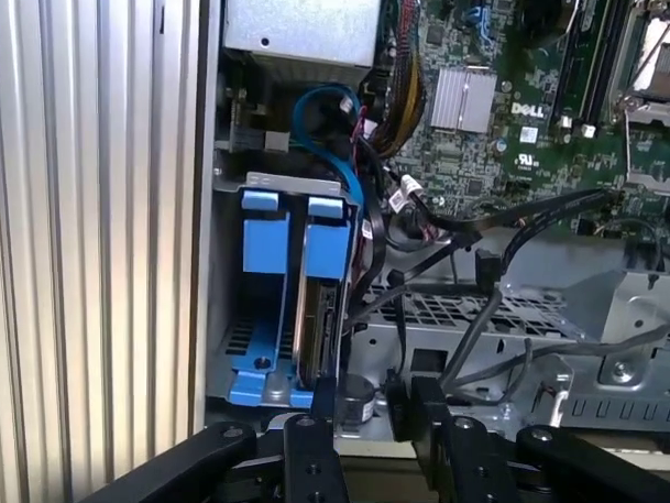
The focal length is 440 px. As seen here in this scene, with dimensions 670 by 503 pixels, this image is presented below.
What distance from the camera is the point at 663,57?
12.92 inches

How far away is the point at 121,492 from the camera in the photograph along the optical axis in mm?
82

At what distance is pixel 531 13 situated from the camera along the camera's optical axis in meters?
0.282

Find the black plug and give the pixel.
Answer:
(398, 401)

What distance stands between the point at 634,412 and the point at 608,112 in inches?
9.02

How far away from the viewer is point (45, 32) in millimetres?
319

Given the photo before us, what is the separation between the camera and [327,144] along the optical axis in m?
0.270

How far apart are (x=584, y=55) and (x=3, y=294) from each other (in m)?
0.493

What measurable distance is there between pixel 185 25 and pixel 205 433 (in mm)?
317

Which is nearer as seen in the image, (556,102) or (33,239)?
(556,102)

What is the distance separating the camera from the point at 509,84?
1.071 ft

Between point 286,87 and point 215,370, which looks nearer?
point 215,370

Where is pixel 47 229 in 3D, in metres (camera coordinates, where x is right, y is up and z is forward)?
(-0.234, 0.018, 0.354)

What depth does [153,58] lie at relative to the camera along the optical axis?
12.99 inches

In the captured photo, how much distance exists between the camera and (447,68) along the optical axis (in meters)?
0.321

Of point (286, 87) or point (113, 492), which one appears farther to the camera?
point (286, 87)

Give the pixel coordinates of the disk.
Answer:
(315,321)

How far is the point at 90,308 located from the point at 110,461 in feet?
0.518

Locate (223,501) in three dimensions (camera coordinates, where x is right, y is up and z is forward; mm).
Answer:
(-26, -58, 100)
